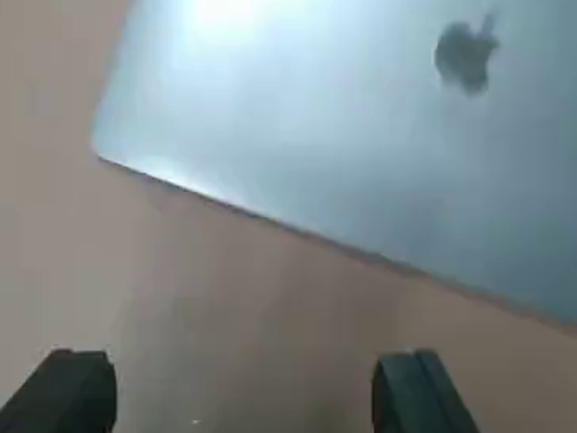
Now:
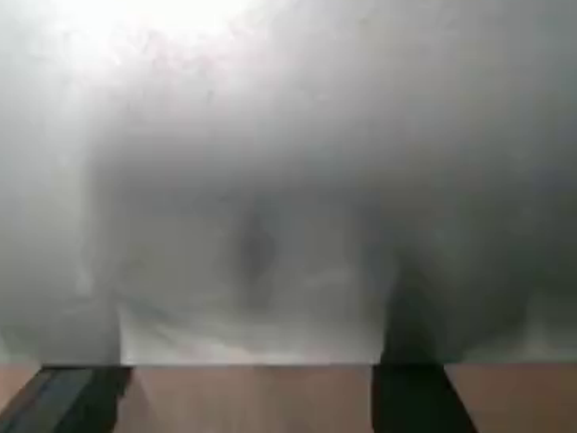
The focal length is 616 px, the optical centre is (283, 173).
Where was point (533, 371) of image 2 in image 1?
[533, 293]
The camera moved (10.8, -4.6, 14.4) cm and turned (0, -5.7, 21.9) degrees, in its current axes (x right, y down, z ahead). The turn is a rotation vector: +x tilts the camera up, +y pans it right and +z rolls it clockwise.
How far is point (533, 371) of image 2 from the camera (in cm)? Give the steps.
In image 1: (533, 293)
Lens distortion: small
Without the rotation = (533, 293) rotated by (0, 5.7, -21.9) degrees = (635, 180)
Shift in y = 180 - 371 = -191 px
Pixels from centre = 180 - 173 = 7 px
Depth = (focal length * move down - pixels from centre * move ahead) / shift = (616 * (-4.6) - 7 * 14.4) / (-191) = (-2833.6 - 100.8) / (-191) = -2934.4 / (-191) = 15.4 cm
